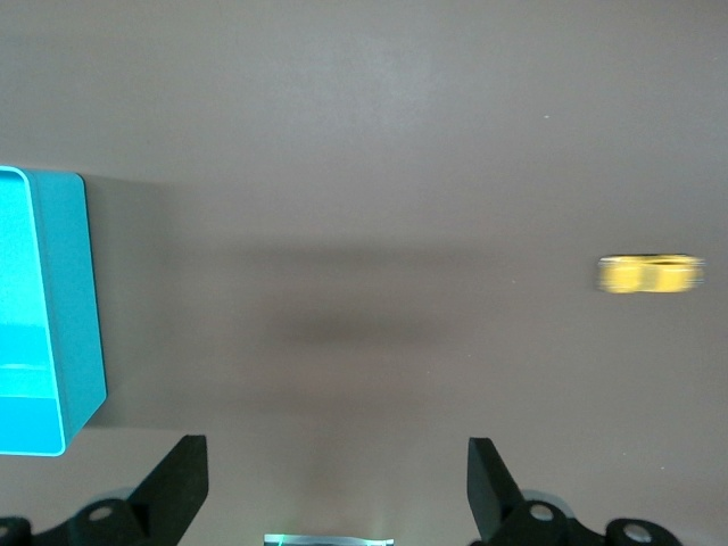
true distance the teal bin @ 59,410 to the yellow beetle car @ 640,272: 69.4 centimetres
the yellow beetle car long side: 12.7 centimetres
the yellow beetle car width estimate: 4.5 centimetres
